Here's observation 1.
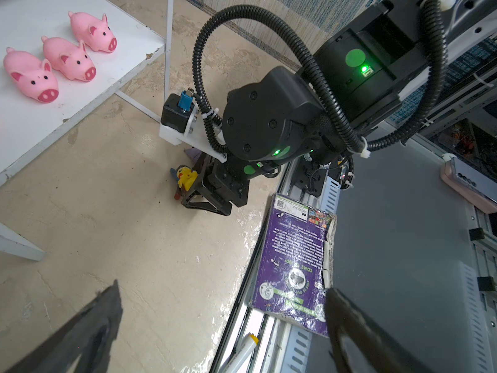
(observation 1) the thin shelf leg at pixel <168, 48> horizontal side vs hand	left
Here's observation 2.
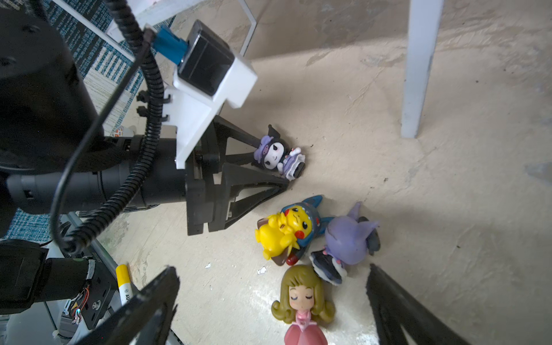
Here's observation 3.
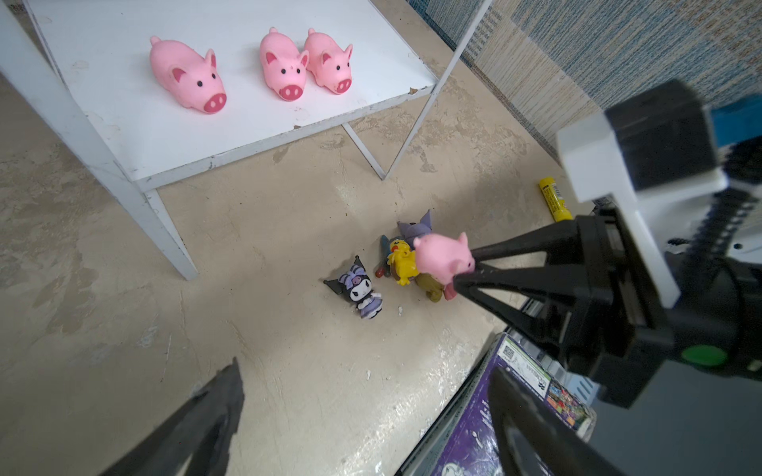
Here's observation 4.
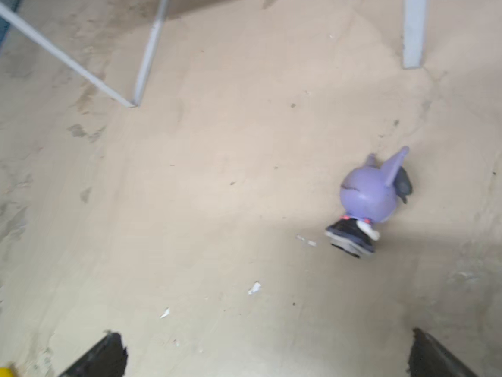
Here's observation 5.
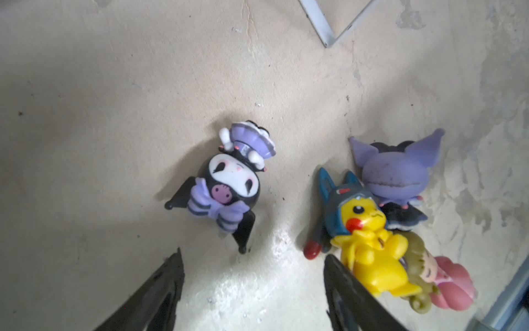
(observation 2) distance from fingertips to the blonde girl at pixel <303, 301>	3 inches
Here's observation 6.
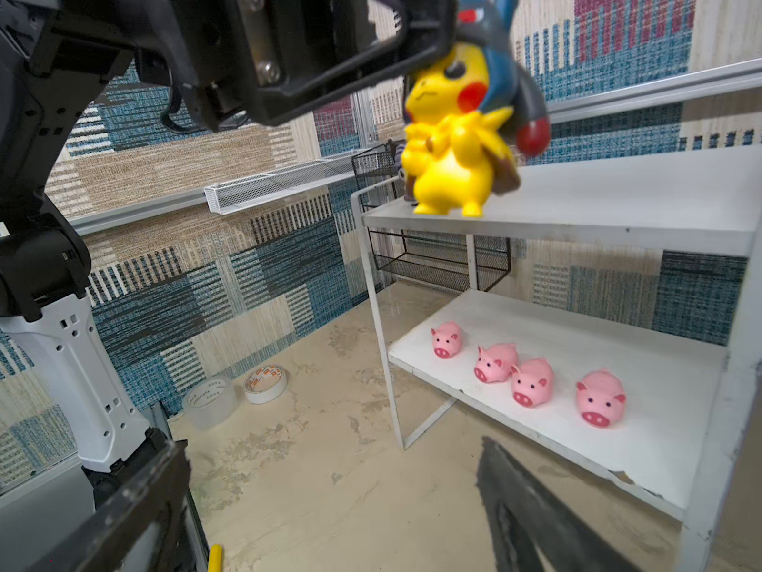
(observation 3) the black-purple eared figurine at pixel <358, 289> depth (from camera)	12 inches
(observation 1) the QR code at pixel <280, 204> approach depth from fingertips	11 inches
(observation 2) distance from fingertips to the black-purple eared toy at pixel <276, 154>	6 inches
